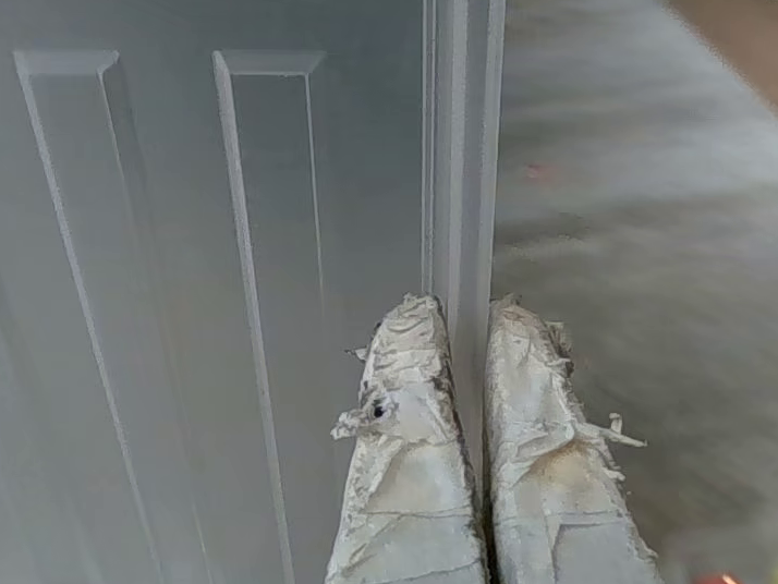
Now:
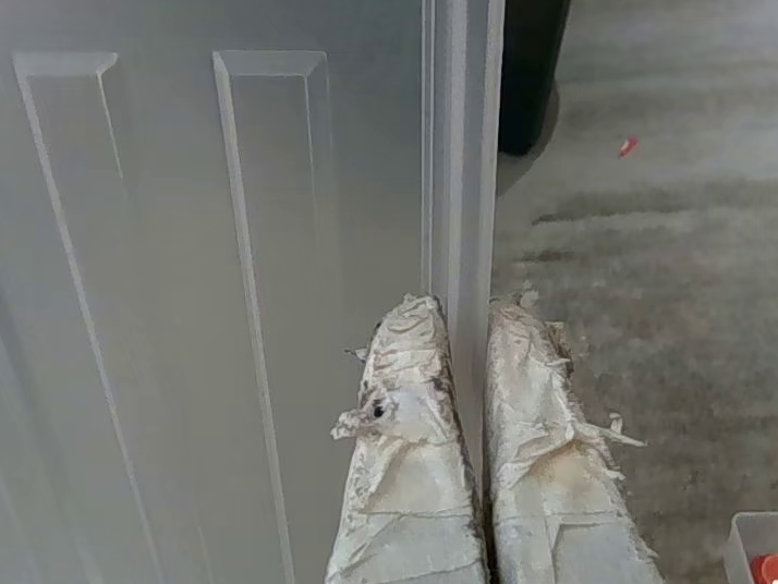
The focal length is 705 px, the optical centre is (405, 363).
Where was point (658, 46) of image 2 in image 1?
[553, 72]
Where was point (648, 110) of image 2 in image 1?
[550, 136]
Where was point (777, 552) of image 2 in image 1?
[717, 571]
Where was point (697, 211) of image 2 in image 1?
[607, 234]
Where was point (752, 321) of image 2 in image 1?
[669, 340]
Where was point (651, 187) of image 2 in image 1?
[559, 213]
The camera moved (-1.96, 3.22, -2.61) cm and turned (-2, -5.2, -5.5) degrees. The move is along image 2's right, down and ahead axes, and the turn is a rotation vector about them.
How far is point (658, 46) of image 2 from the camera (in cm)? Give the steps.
In image 1: (553, 72)
Lens distortion: small
Without the rotation = (553, 72) rotated by (2, 5.2, 5.5) degrees = (654, 54)
Parallax in y = 54 - 46 = 8 px, too small to triangulate
Estimated depth ~ 152.3 cm
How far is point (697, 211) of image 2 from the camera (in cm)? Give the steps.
In image 1: (607, 234)
Lens distortion: small
Without the rotation = (607, 234) rotated by (2, 5.2, 5.5) degrees = (693, 228)
Parallax in y = 228 - 211 = 17 px
Pixels from centre = 228 - 363 = -135 px
Depth = (focal length * move down - pixels from centre * move ahead) / parallax = (705 * 3.22 - (-135) * (-2.61)) / 17 = (2270.1 - 352.35) / 17 = 1917.75 / 17 = 112.8 cm
